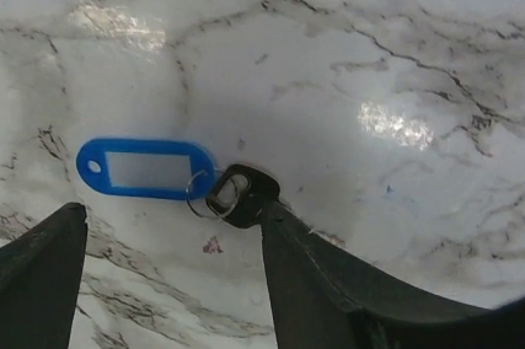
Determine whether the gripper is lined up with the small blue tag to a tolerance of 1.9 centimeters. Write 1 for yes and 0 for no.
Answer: 1
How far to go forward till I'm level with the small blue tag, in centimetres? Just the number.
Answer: 2.2
